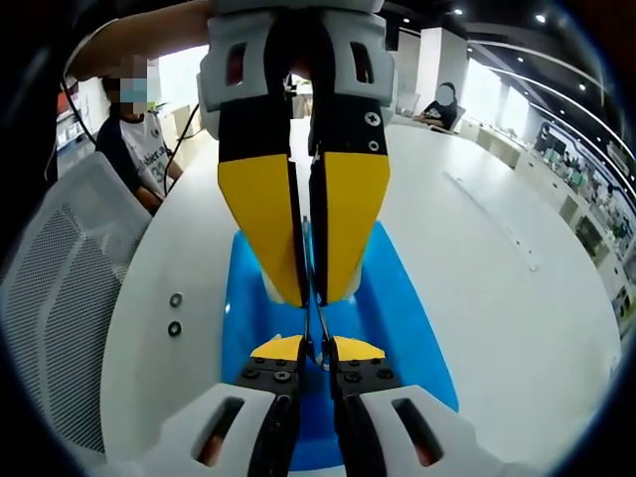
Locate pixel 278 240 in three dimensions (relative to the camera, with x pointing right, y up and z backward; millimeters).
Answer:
(-12, 0, -59)

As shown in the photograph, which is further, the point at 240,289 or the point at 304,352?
the point at 240,289

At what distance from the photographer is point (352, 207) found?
6.0 cm

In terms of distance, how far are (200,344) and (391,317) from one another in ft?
0.509

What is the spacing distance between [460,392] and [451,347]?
0.044 metres

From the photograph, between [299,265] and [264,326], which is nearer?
[299,265]

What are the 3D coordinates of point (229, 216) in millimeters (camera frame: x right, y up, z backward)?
(-120, 35, -256)

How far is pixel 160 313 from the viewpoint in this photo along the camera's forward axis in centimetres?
15.1

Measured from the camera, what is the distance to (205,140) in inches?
111.35

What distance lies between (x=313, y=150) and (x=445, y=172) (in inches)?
18.26

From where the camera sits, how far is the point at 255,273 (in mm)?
182

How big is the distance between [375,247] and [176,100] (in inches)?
179.80

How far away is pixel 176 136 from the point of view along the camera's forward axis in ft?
9.230

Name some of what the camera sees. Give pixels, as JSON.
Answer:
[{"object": "tweezers", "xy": [323, 328]}]

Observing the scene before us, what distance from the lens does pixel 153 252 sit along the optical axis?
0.670ft

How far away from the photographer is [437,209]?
289 millimetres

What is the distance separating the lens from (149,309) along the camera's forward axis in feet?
0.496

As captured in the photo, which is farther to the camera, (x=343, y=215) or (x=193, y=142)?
(x=193, y=142)
